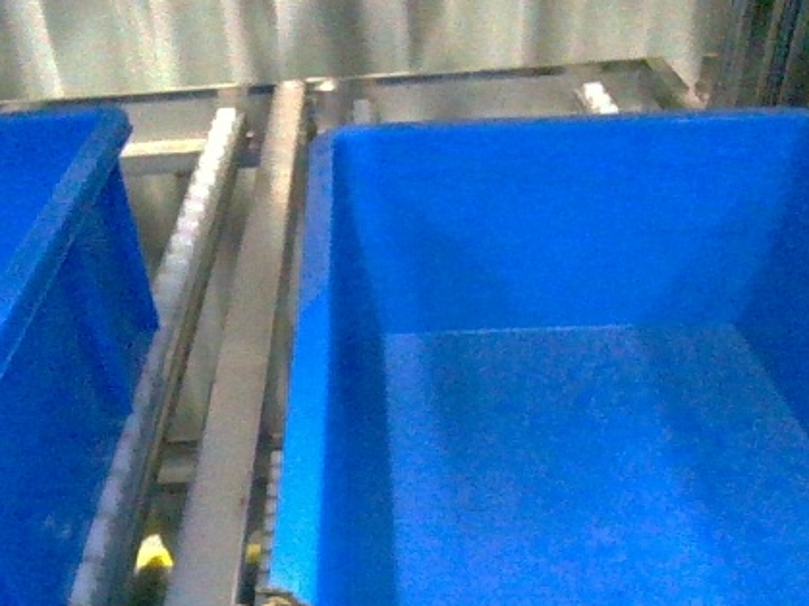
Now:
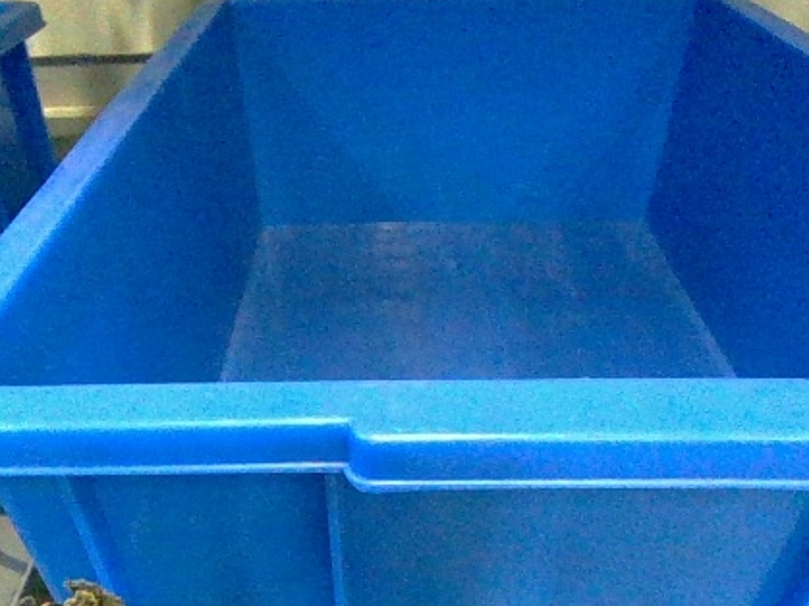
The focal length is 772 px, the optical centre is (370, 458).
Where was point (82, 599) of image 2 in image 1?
on the gripper
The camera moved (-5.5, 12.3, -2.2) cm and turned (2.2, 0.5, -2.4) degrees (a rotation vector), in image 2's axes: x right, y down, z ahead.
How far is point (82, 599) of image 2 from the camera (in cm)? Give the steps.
In image 1: it moves with the camera, so can't triangulate
Estimated depth ≈ 10.1 cm
